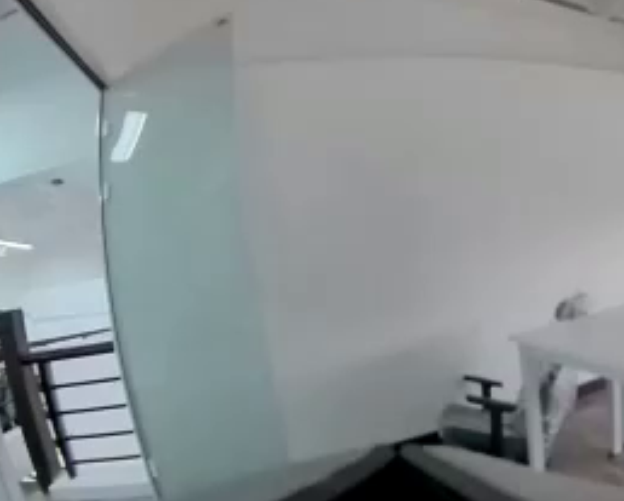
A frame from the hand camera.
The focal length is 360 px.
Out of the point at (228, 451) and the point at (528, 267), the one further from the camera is the point at (528, 267).
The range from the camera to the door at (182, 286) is 1.42 meters.
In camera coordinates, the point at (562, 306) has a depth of 1.49 meters.
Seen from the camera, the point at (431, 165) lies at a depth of 1.96 meters.
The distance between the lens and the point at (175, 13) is 2.16 meters.
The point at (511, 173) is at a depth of 1.97 meters.
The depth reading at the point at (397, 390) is 1.81 meters.
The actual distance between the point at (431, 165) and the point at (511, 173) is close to 0.52 meters.
